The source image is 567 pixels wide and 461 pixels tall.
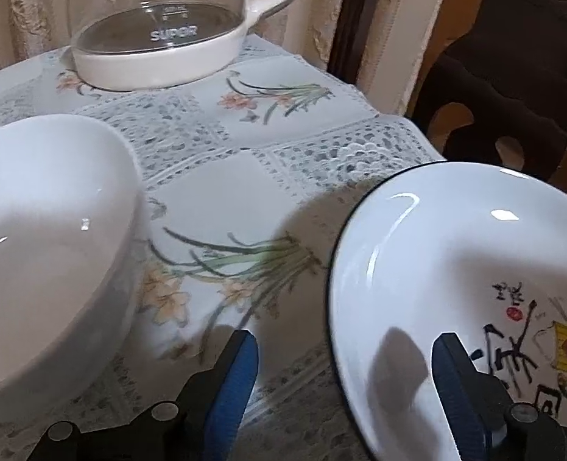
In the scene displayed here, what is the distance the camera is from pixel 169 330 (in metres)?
0.129

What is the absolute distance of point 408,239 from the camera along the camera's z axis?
0.460 feet

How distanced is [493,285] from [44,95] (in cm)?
32.3

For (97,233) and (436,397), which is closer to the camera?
(436,397)

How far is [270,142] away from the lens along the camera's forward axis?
20.9 cm

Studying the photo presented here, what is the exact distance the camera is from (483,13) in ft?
0.864

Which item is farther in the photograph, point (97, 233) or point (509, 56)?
point (509, 56)

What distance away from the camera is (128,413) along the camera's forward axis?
107mm

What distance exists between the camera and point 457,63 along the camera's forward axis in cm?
30.7

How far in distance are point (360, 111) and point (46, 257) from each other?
0.210 meters

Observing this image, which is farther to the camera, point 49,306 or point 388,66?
point 388,66

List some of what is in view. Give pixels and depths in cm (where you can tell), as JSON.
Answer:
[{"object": "bowl", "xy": [7, 255]}, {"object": "counter", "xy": [232, 206], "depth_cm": 17.3}]

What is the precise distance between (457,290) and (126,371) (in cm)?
13.2

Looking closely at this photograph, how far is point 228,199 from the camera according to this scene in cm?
17.5

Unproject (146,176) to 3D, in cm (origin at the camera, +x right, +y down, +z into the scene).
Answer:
(-7.1, -2.7, 18.2)

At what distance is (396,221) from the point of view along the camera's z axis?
138 mm

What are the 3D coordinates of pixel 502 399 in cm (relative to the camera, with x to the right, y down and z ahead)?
(5.1, 4.1, 7.2)

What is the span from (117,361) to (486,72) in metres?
0.357
